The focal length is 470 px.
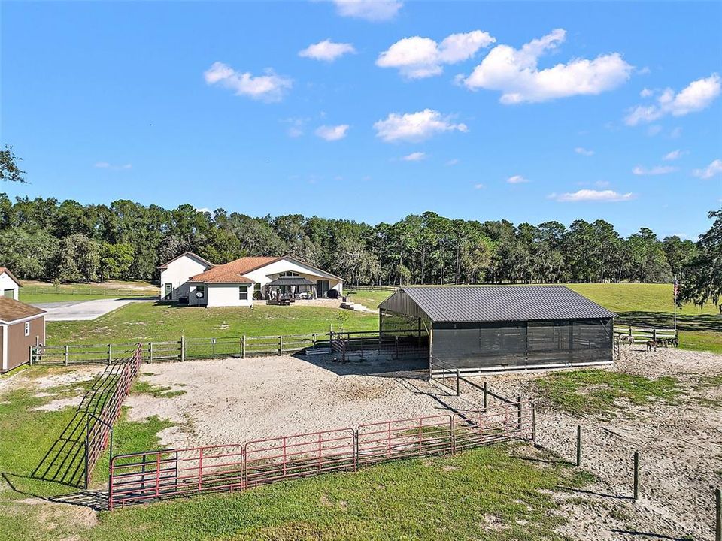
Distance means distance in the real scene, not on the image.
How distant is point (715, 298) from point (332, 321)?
37050 mm

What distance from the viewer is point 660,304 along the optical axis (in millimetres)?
62812

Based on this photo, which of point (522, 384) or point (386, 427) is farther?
point (522, 384)

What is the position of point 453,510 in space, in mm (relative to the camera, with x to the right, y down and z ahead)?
(1919, 4965, 9617)

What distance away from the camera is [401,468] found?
11.7m

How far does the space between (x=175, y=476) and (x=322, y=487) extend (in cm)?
326

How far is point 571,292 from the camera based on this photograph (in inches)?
1045

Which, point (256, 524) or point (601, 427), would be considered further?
point (601, 427)

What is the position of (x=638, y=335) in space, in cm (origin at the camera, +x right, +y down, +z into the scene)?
(1982, 465, 3328)

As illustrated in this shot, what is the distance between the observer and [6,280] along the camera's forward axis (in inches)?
1193

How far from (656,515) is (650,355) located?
68.7 feet

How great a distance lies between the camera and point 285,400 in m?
18.0

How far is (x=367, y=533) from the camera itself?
28.7 ft

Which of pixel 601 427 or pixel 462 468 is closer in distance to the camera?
pixel 462 468

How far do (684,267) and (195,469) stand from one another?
173 feet

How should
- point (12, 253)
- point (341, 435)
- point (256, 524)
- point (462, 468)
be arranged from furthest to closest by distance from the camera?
point (12, 253) → point (341, 435) → point (462, 468) → point (256, 524)

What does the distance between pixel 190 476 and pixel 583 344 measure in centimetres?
1977

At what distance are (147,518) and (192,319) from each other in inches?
1294

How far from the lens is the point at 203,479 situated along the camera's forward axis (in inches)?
429

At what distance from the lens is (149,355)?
978 inches

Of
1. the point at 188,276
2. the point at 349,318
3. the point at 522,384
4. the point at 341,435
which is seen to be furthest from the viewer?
the point at 188,276

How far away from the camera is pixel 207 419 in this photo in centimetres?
1566

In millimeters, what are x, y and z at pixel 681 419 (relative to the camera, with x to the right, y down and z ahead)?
(10861, 5055, 15758)
